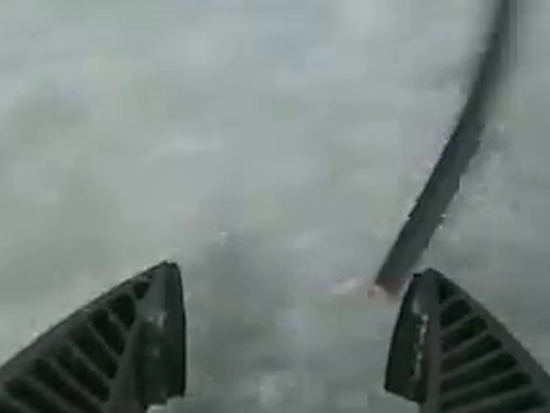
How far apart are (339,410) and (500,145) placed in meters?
0.05

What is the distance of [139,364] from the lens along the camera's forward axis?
0.11m

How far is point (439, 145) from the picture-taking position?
0.15 m

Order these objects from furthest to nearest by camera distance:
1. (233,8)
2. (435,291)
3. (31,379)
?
(233,8) → (435,291) → (31,379)

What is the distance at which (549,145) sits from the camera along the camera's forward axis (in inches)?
5.96

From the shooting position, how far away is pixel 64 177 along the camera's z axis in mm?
138

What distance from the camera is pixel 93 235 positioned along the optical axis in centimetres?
13.8

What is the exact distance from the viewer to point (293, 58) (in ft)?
0.47

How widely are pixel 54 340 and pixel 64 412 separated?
12mm

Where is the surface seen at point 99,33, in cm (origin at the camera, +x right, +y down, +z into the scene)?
(-2.9, -2.8, 14.0)

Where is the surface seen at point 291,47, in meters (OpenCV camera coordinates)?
(0.003, -0.027, 0.145)

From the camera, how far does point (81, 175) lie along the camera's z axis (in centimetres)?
13.8

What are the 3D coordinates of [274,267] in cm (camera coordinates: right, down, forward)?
(0.0, 1.0, 14.2)

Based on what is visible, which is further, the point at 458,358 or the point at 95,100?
the point at 95,100

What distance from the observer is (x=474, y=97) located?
150 mm

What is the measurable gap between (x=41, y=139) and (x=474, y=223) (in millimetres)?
73

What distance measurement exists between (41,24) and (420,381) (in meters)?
0.08

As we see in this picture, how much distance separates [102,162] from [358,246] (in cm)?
4.4

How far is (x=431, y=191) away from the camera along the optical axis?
14.7cm

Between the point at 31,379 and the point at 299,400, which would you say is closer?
the point at 31,379

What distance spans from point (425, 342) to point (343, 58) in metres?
0.05

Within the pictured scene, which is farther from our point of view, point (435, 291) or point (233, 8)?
point (233, 8)

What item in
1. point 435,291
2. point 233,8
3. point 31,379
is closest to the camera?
point 31,379
